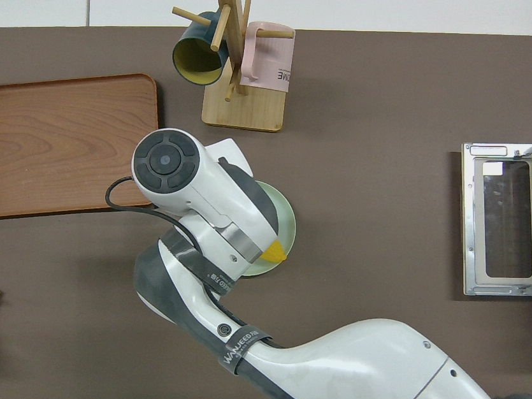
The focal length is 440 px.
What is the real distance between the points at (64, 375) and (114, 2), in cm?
74.3
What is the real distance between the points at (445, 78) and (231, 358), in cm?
73.7
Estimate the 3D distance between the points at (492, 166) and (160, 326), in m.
0.714
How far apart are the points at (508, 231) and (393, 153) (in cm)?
26.6
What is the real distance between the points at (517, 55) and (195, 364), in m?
0.887
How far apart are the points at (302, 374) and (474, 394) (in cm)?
14.6
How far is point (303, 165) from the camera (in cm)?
86.6
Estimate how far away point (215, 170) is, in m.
0.449
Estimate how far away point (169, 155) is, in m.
0.429
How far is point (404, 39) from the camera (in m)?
0.885
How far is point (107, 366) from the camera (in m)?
0.823
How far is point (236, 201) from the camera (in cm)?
45.6
